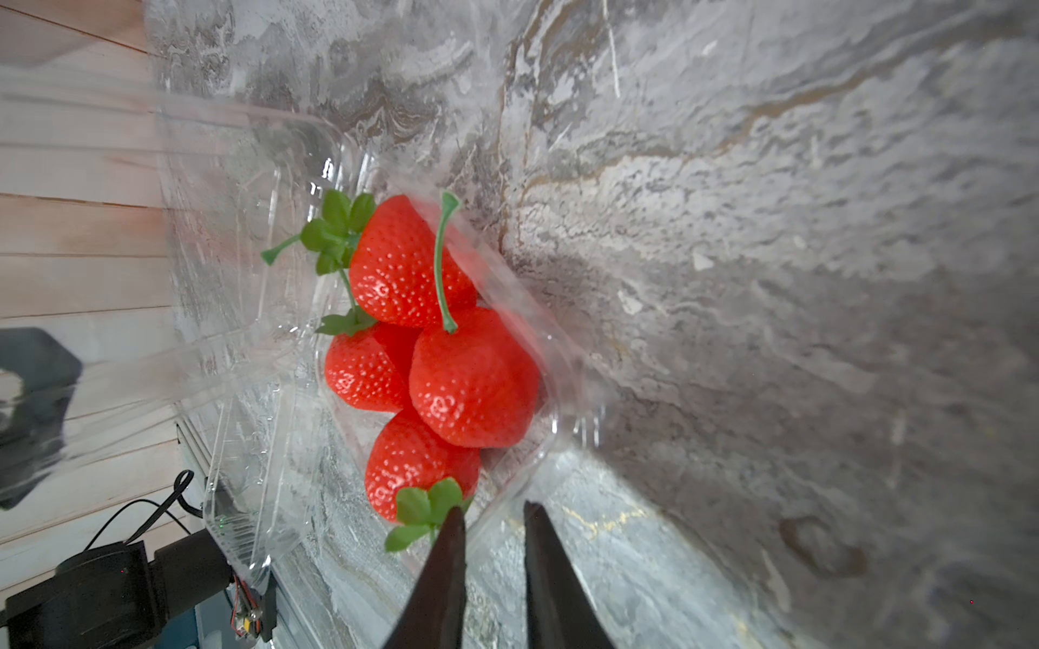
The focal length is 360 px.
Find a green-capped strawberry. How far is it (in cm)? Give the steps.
Location: (413, 458)
Edges: (372, 449), (462, 502)
Size in pixels = sqrt((462 - 372)^2 + (502 - 449)^2) = 104 px
True size: about 3.4 cm
Distance = focal length * true size / size in pixels = 360 * 3.4 / 104 = 11.8 cm
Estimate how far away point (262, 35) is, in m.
0.229
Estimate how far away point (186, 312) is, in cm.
45.3
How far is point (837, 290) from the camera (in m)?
0.073
